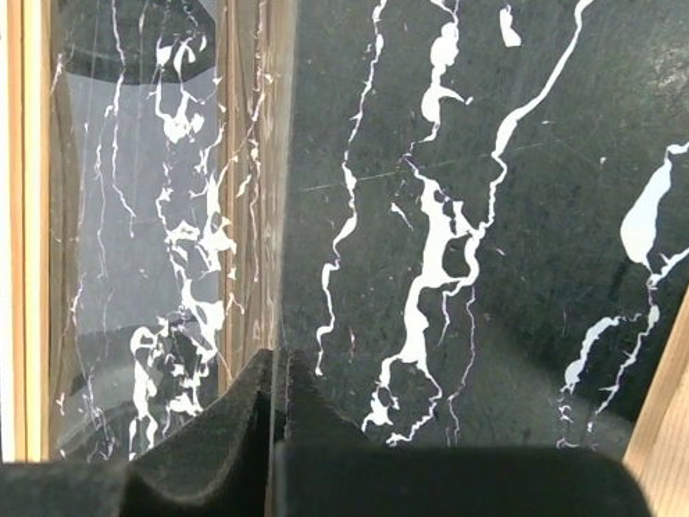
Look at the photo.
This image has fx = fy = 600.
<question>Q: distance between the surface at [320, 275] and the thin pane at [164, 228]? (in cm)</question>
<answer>8.8</answer>
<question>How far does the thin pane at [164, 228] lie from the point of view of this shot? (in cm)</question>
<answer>27.0</answer>
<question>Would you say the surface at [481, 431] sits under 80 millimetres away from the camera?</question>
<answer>nope</answer>
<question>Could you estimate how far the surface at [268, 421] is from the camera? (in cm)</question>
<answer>9.4</answer>
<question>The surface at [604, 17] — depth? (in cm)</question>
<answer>16.1</answer>
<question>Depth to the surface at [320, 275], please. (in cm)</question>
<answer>22.5</answer>
